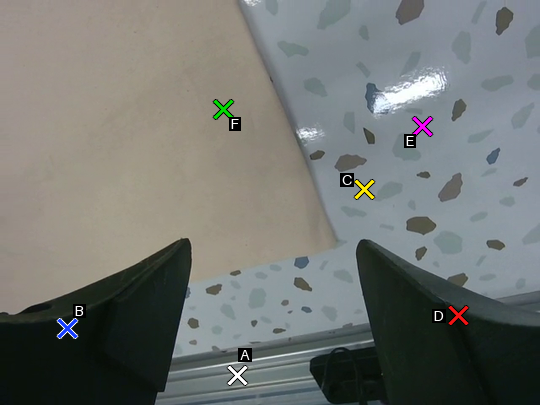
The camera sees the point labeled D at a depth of 2.7 inches.
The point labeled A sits 14.6 inches from the camera.
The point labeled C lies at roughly 9.3 inches from the camera.
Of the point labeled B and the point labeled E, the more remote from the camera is the point labeled E.
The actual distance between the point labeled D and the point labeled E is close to 6.6 inches.
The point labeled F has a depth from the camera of 8.5 inches.
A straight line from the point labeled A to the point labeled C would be 10.4 inches long.
